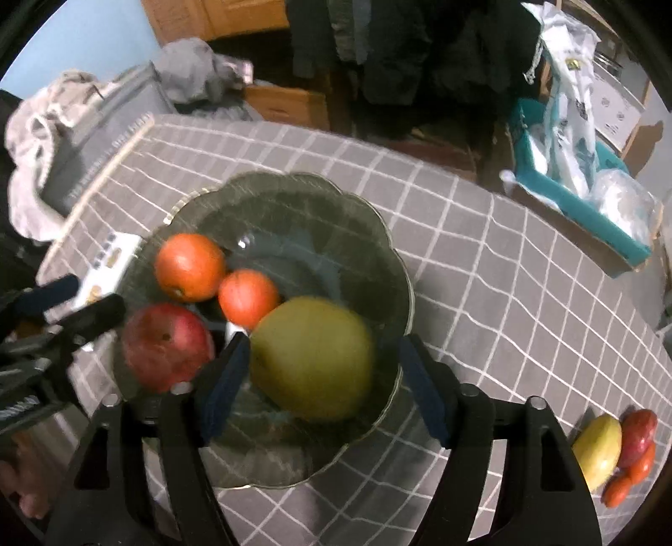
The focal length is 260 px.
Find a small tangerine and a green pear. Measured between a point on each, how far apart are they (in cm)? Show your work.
Small tangerine: at (249, 297), depth ≈ 17.9 cm
Green pear: at (313, 357), depth ≈ 11.6 cm
Difference across the image ≈ 5.3 cm
Depth difference = 17.9 − 11.6 = 6.3 cm
Total distance = √(difference across the image² + depth difference²) = √(5.3² + 6.3²) = 8.2 cm
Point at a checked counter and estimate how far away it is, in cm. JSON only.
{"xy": [504, 273], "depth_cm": 17.5}
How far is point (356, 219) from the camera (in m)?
0.182
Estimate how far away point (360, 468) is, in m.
0.130
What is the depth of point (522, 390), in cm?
14.6
